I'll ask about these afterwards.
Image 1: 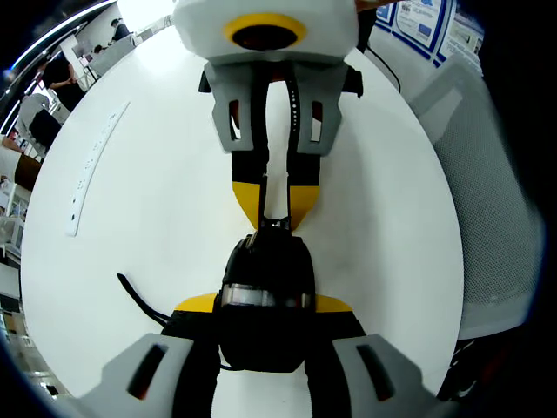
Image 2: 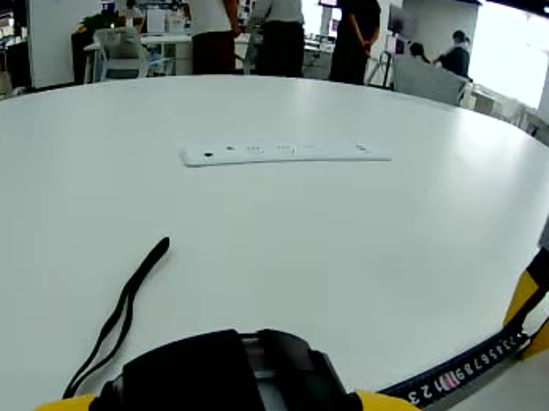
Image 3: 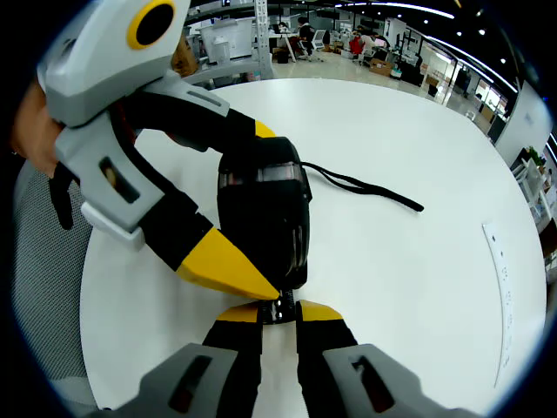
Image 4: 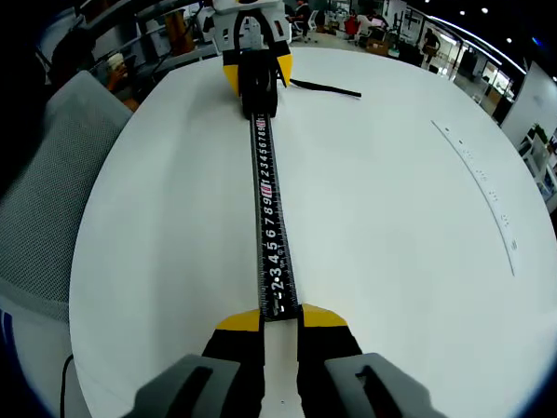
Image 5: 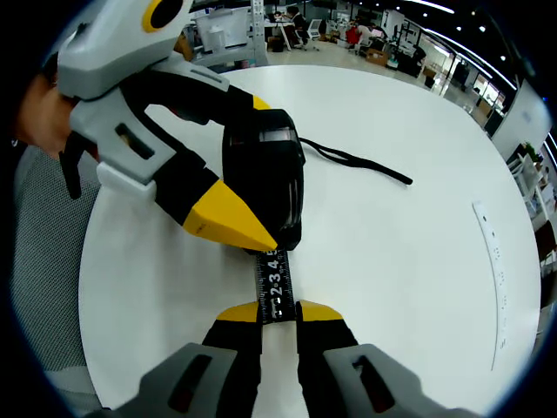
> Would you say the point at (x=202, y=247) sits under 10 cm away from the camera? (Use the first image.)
no
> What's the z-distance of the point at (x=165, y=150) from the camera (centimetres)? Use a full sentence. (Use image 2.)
The camera is separated from the point at (x=165, y=150) by 39.1 cm.
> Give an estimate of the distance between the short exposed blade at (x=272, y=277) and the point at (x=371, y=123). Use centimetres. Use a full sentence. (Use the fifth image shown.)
The distance separating the short exposed blade at (x=272, y=277) and the point at (x=371, y=123) is roughly 25.0 cm.
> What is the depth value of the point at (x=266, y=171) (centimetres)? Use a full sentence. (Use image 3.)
The point at (x=266, y=171) is at a depth of 8.3 cm.
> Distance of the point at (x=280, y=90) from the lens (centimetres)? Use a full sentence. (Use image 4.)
Along the camera's viewing axis, the point at (x=280, y=90) is 28.0 cm out.
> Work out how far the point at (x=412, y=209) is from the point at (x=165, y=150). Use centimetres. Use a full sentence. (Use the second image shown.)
The vector from the point at (x=412, y=209) to the point at (x=165, y=150) has a length of 29.6 cm.
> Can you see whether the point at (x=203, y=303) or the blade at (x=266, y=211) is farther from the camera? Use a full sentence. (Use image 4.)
As for the point at (x=203, y=303) and the blade at (x=266, y=211), the farther away is the blade at (x=266, y=211).
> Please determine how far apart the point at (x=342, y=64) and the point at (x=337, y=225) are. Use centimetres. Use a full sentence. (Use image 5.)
distance from the point at (x=342, y=64) to the point at (x=337, y=225) is roughly 352.3 cm
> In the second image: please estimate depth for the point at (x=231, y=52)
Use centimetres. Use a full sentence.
The point at (x=231, y=52) lies at roughly 249.4 cm from the camera.
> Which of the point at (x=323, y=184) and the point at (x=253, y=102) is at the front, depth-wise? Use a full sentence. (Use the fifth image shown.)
Measured from the camera, the closer of the point at (x=323, y=184) and the point at (x=253, y=102) is the point at (x=253, y=102).
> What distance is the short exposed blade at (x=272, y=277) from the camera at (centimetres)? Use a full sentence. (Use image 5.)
The short exposed blade at (x=272, y=277) sits 12.0 cm from the camera.
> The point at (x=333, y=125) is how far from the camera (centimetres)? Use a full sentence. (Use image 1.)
By my estimate, the point at (x=333, y=125) is 9.9 cm from the camera.
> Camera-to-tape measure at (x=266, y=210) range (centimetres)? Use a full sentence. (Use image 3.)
From where the picture was taken, the tape measure at (x=266, y=210) is about 7.9 cm away.
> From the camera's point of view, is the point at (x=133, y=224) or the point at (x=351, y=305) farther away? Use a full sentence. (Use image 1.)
Of the point at (x=351, y=305) and the point at (x=133, y=224), the one farther from the camera is the point at (x=133, y=224).
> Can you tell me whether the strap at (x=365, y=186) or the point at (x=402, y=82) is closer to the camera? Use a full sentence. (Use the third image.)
Weighing the strap at (x=365, y=186) against the point at (x=402, y=82) for camera distance, the nearer is the strap at (x=365, y=186).
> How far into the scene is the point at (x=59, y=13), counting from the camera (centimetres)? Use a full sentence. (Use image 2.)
Measured from the camera, the point at (x=59, y=13) is 367.4 cm away.
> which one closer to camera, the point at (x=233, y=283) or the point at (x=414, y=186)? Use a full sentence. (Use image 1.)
Of the two, the point at (x=233, y=283) and the point at (x=414, y=186), the one nearest the camera is the point at (x=233, y=283).
